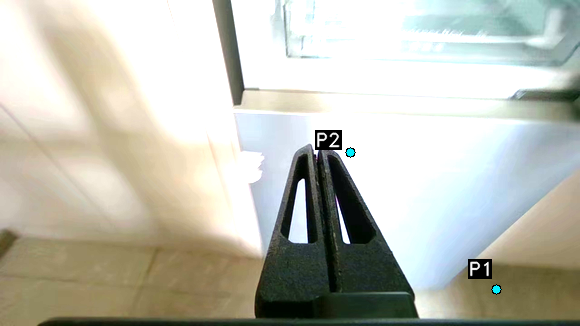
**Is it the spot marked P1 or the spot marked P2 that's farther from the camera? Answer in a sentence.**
Of the pair the spot marked P1 and the spot marked P2, the one farther out is the spot marked P1.

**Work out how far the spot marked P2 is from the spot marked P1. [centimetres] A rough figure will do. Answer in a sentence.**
From the spot marked P2 to the spot marked P1 it is 92 cm.

